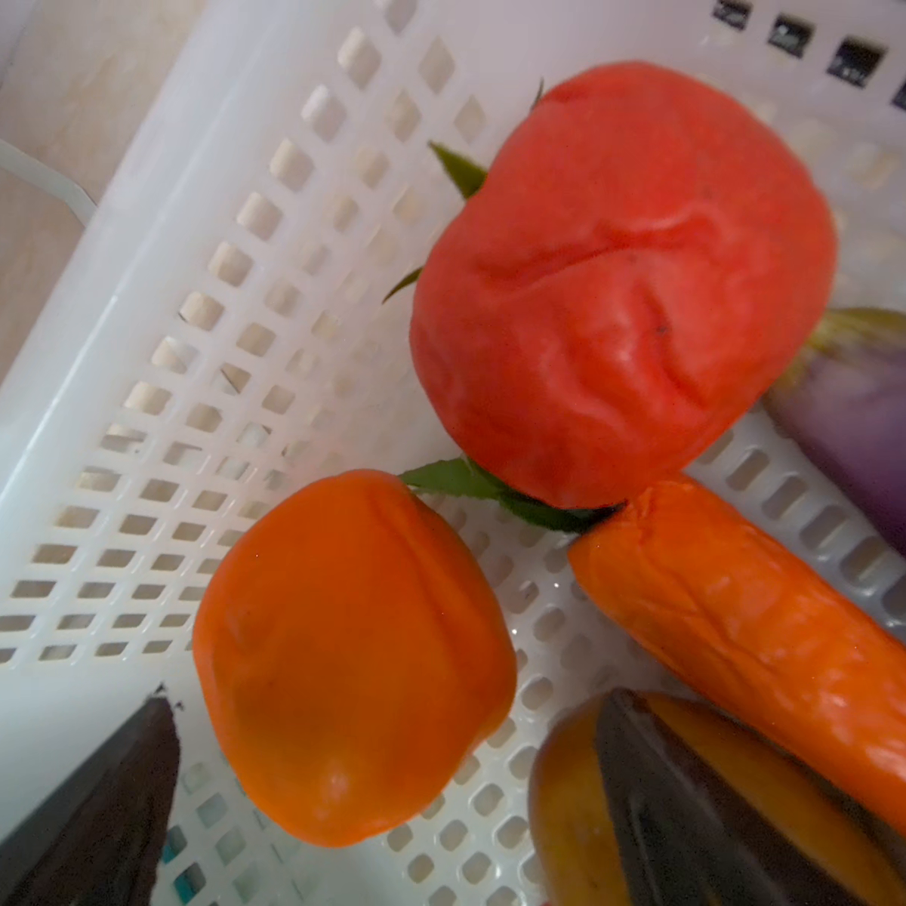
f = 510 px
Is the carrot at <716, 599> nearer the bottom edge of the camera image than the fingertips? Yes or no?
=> no
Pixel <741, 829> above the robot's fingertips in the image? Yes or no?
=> no
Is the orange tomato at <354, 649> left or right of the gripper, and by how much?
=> 0.005 metres left
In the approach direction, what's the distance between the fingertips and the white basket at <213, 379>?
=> 0.042 metres
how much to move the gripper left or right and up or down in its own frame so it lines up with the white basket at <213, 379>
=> 0.036 metres left, 0.047 metres up
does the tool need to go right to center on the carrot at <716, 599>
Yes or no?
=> yes
